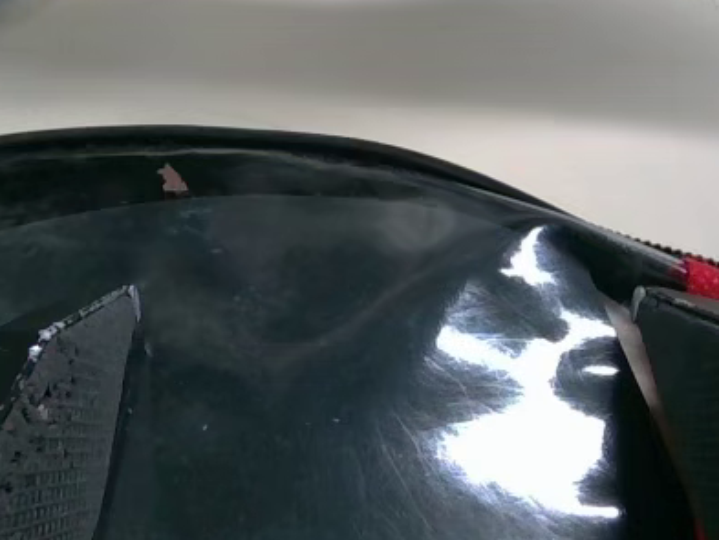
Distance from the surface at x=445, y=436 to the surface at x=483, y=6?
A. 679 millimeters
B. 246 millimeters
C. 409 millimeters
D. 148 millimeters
D.
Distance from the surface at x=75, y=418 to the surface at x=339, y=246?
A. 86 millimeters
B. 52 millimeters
B.
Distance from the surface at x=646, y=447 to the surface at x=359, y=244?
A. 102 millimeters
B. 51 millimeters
B.
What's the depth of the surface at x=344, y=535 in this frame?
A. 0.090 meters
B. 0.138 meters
A.
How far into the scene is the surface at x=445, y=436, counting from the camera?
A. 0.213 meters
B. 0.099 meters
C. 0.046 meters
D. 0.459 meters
B.
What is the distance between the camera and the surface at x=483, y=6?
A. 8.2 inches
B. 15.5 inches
A.
